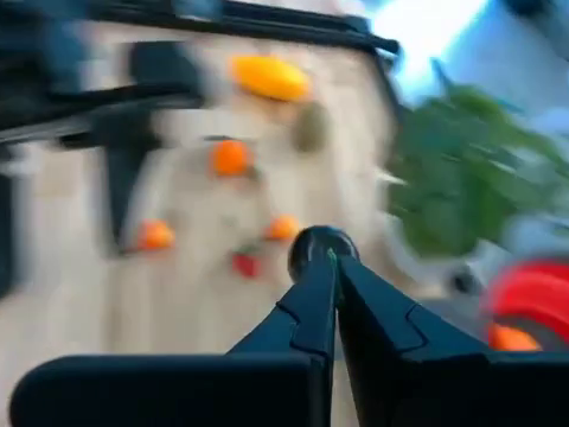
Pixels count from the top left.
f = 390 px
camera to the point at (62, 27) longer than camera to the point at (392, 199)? no
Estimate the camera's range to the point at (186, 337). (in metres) 0.388
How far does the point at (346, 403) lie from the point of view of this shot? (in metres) 0.383
